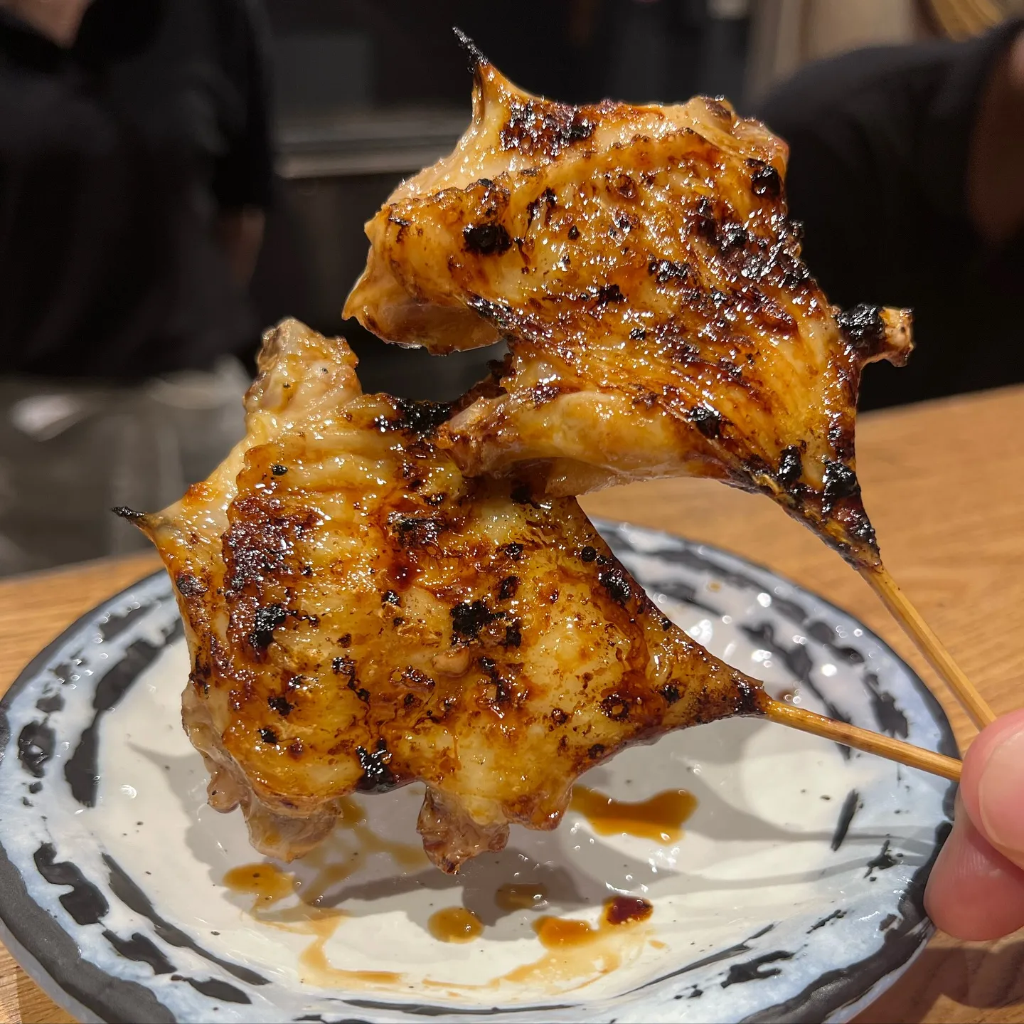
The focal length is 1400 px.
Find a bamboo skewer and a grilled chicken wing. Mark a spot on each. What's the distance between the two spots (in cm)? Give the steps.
Bamboo skewer: at (863, 739), depth ≈ 24.2 cm
Grilled chicken wing: at (404, 623), depth ≈ 23.4 cm
Gap across the image ≈ 8.1 cm
Depth gap = 24.2 − 23.4 = 0.8 cm
Total distance = √(gap across the image² + depth gap²) = √(8.1² + 0.8²) = 8.1 cm
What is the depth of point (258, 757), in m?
0.228
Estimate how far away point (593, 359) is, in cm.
23.0
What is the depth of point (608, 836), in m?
0.268
